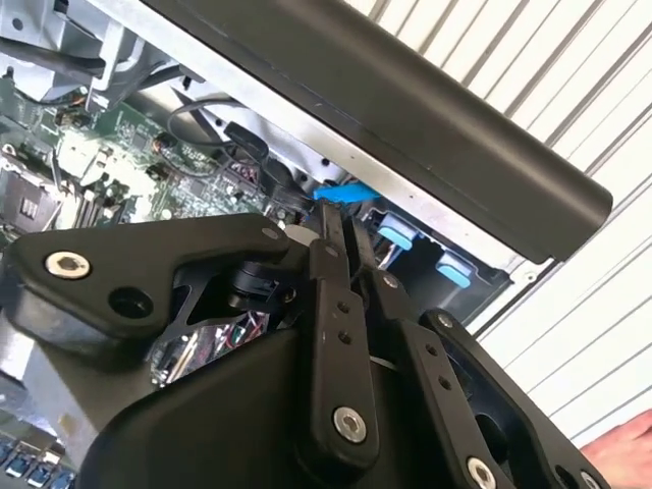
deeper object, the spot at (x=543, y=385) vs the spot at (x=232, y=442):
the spot at (x=543, y=385)
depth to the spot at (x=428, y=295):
24.0 cm
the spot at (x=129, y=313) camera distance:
7.0 cm
